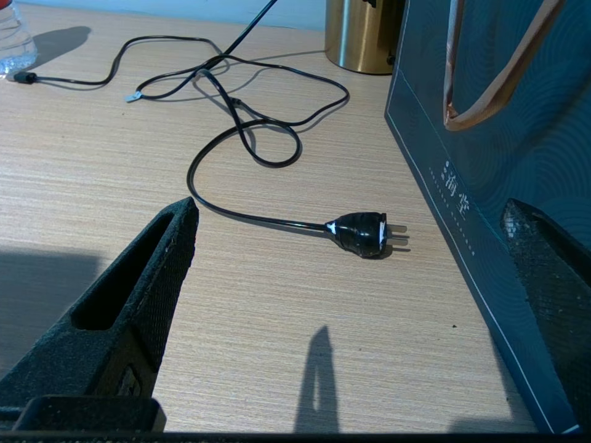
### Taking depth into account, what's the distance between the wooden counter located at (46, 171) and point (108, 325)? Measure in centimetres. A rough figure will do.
It comes to 33 centimetres.

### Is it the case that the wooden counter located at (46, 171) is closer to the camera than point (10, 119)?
Yes.

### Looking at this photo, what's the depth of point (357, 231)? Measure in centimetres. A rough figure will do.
Maybe 29 centimetres.

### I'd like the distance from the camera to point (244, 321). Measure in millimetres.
It's about 257 millimetres away.

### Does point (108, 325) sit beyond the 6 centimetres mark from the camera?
Yes.

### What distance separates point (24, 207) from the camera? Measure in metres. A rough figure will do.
Depth: 0.33 metres.

